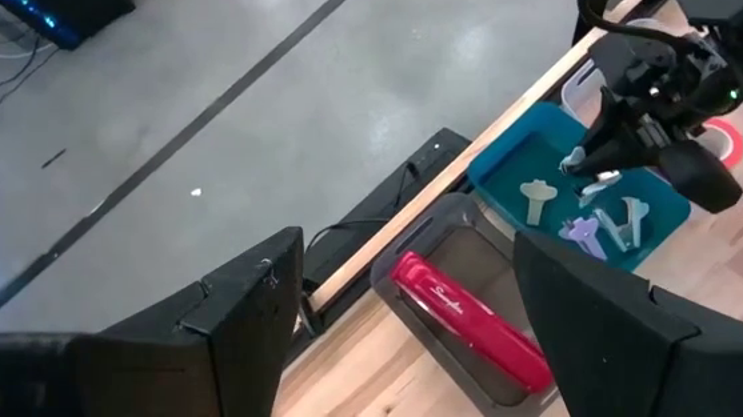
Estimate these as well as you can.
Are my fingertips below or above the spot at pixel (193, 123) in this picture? below
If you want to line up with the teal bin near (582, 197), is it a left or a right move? right
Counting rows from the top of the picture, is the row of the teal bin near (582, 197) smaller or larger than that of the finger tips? smaller
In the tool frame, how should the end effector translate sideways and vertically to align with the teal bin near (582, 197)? right by 0.225 meters, down by 0.127 meters
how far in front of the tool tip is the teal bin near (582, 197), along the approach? 0.350 meters
